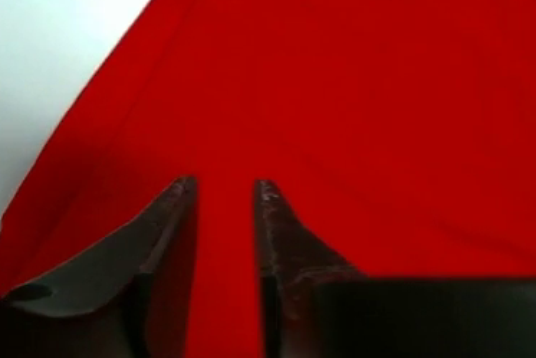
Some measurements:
fingertip plane to the red cloth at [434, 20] = 131 millimetres
the red cloth lateral displacement relative to the gripper = right 97 millimetres
